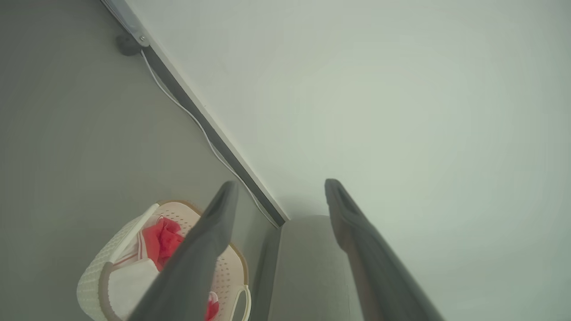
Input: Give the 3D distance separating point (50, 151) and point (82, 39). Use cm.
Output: I get 32.3 cm.
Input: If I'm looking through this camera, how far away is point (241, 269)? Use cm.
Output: About 52.9 cm from the camera.
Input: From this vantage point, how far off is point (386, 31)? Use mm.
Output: It's roughly 556 mm from the lens.
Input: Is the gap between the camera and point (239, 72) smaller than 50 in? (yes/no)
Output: yes
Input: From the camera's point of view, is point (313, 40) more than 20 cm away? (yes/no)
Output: yes
